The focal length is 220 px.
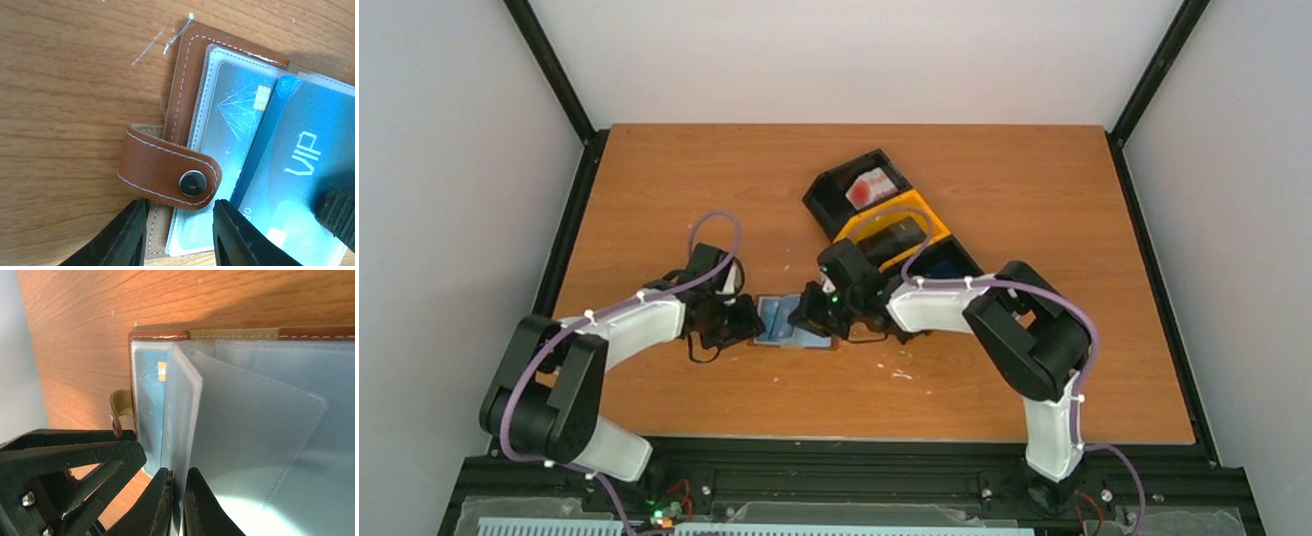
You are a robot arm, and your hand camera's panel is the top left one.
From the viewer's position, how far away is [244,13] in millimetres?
96

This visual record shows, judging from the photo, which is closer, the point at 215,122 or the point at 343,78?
the point at 215,122

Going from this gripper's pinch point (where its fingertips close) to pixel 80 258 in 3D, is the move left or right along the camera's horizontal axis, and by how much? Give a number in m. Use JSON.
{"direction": "left", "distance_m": 0.025}

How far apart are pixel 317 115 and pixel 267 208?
4.9 centimetres

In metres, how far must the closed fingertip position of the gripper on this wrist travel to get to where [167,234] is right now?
0.012

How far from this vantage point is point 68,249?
0.288ft

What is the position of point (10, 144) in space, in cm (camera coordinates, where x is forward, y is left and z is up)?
(7.1, 5.5, -0.4)

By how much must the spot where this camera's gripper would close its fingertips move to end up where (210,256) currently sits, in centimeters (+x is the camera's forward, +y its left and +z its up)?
(2.8, -1.8, -3.5)

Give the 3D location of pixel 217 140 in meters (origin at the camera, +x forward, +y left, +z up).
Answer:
(0.093, -0.018, -0.003)

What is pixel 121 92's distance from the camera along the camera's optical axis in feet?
0.270

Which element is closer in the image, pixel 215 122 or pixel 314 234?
pixel 215 122

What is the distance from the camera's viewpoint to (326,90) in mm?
94

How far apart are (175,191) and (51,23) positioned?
0.069m

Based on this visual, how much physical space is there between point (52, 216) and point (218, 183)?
2.52 inches

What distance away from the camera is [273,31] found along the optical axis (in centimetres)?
10.5

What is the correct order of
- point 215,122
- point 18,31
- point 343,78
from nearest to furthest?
point 18,31, point 215,122, point 343,78

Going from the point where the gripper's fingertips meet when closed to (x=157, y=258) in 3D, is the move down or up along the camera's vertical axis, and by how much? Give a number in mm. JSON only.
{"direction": "down", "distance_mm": 26}

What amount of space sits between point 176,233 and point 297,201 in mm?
61

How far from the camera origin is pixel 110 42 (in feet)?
0.252

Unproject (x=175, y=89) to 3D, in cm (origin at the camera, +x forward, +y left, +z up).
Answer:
(8.6, 0.0, 1.7)

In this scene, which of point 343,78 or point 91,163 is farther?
point 343,78

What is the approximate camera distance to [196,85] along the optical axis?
8.6cm

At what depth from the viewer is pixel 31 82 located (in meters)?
0.070

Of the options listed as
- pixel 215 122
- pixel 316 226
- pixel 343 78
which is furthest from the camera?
pixel 343 78

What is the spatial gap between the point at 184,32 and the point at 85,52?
0.122ft

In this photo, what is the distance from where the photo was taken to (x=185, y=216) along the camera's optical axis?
96mm
